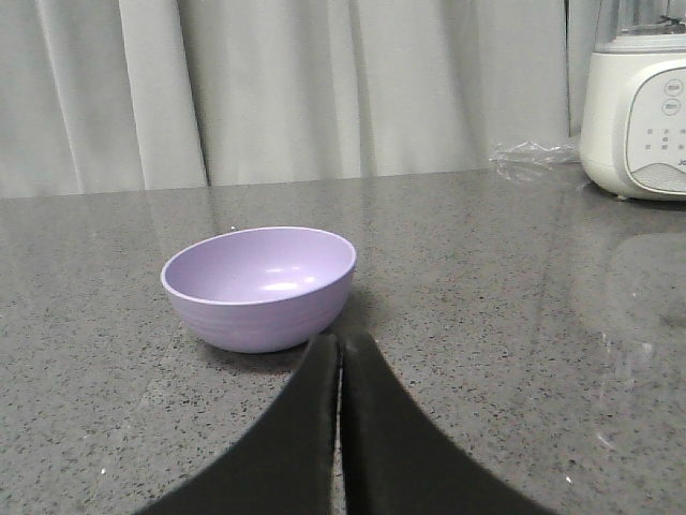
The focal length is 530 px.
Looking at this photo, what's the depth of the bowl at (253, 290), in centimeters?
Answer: ~41.9 cm
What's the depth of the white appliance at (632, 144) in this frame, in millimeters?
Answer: ~577 mm
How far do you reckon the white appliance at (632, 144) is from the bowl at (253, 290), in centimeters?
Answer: ~43.6 cm
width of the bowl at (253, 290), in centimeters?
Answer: ~11.4 cm
